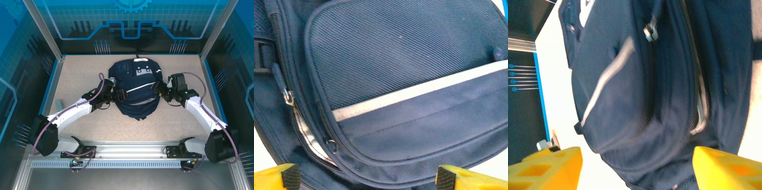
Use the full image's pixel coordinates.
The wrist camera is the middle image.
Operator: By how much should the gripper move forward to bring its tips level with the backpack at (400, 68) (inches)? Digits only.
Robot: 4.0
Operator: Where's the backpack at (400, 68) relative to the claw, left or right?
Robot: right
